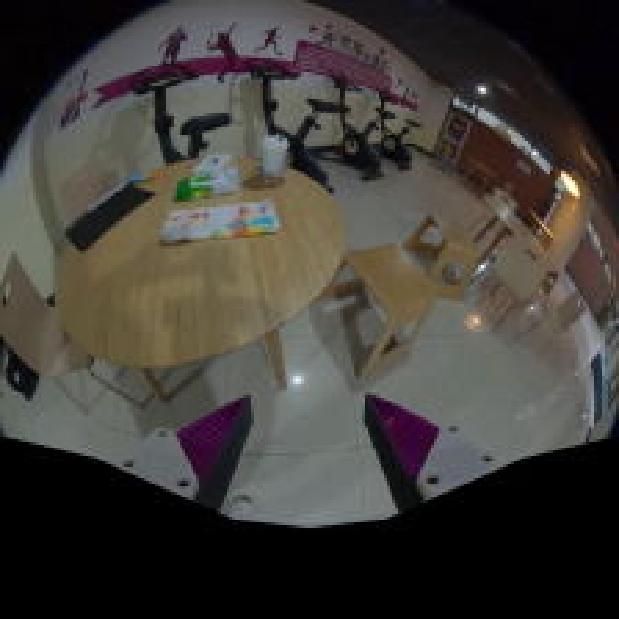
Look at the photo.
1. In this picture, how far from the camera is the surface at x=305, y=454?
101.6 cm.
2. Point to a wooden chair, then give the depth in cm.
x=410, y=283, 107.7 cm
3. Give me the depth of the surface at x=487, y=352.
159.0 cm.
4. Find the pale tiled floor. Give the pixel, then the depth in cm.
x=310, y=374, 127.5 cm
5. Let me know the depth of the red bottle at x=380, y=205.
Can't see any red bottle.
